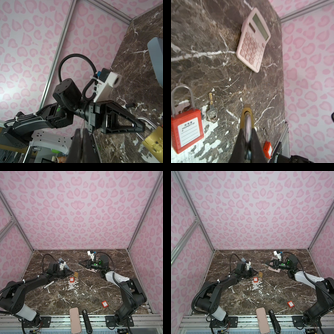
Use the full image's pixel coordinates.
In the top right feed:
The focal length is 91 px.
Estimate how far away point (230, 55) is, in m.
0.235
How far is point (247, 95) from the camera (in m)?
0.288
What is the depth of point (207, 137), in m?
0.179
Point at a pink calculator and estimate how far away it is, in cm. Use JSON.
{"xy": [253, 40], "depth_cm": 27.9}
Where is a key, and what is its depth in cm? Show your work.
Location: (211, 108)
Edge pixels: (211, 93), (211, 121)
Size in pixels = 121 - 93 = 28 px
Actual size ≈ 5.5 cm
Distance = focal length · actual size / size in pixels = 91 · 5.5 / 28 = 17.9 cm
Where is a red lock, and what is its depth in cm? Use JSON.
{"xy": [185, 127], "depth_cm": 13.2}
